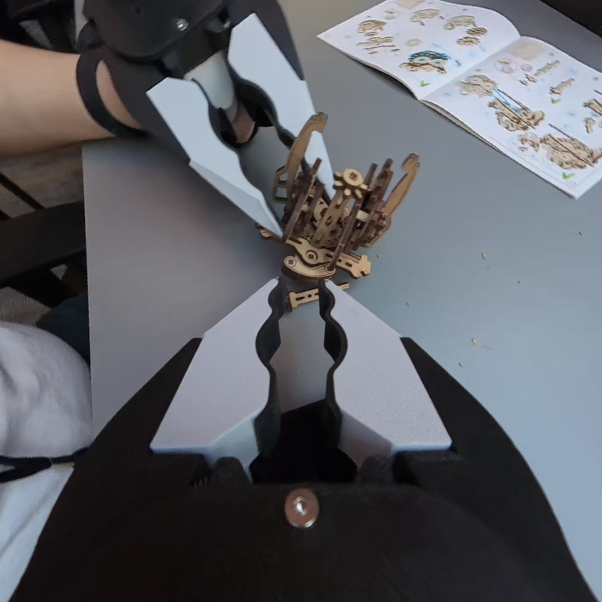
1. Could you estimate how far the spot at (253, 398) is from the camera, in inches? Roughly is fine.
approx. 3 in
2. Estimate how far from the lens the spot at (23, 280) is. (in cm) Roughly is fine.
approx. 37 cm
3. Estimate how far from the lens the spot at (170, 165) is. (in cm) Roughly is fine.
approx. 26 cm
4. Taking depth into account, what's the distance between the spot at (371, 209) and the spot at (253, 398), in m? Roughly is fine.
approx. 0.11 m
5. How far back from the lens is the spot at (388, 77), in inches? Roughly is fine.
approx. 11 in
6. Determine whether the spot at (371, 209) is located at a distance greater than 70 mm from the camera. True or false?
true
